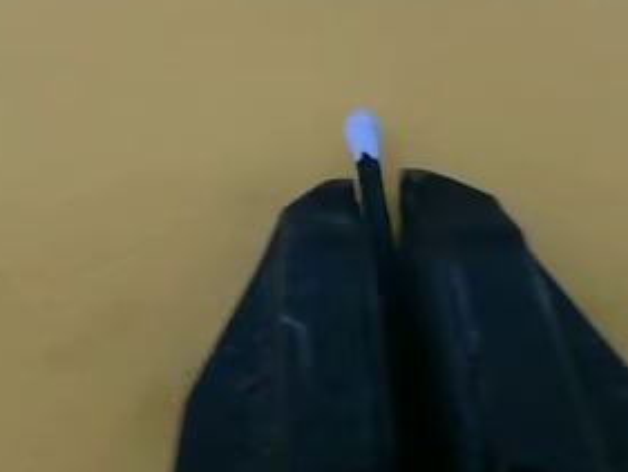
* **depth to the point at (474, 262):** 77 millimetres
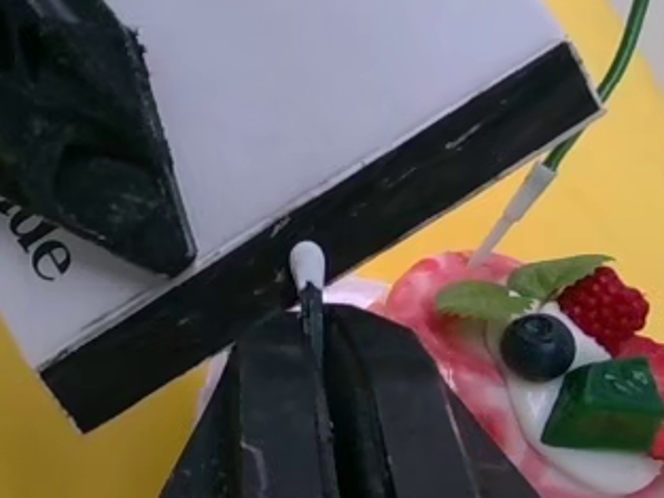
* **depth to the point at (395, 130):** 109 millimetres
